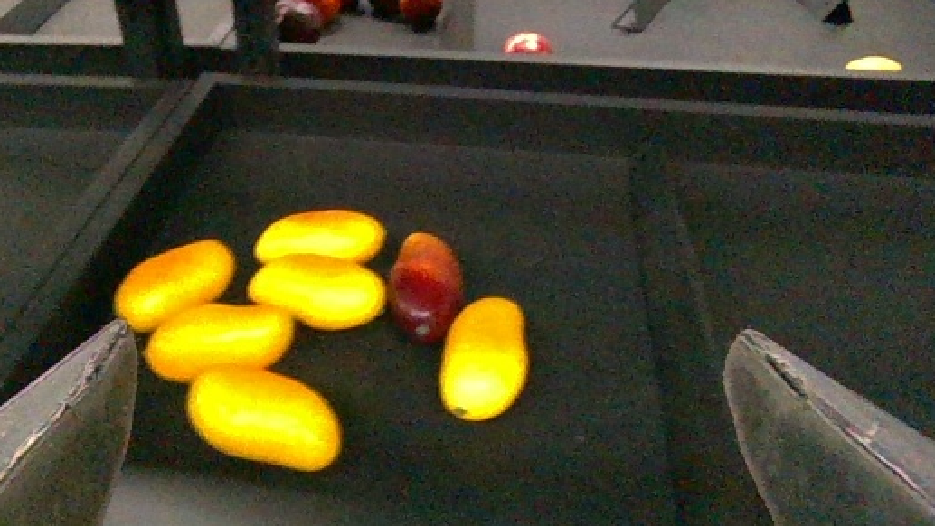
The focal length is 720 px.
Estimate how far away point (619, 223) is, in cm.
76.7
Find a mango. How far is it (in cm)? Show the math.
Position in the image: (266, 416)
Opposite edges: (187, 399), (343, 433)
Size in pixels = √((343 − 187)² + (433 − 399)²) = 160 px
Physical size ≈ 11.9 cm
Distance = focal length × physical size / size in pixels = 720 × 11.9 / 160 = 53.5 cm
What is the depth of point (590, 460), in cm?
52.9
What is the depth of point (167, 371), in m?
0.583
